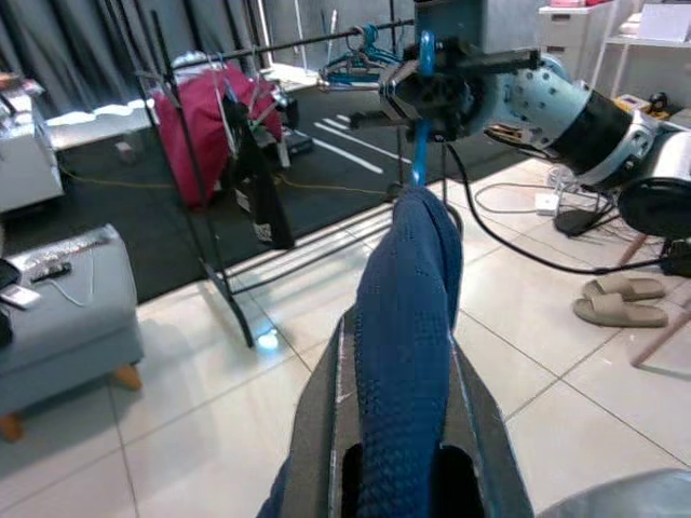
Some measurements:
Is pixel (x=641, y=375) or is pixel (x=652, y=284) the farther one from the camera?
pixel (x=652, y=284)
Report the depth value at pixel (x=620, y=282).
1398 millimetres.
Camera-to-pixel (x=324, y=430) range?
About 69 millimetres from the camera.
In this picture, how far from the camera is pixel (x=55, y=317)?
Depth: 1069 millimetres.
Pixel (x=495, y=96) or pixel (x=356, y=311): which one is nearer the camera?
Looks like pixel (x=356, y=311).
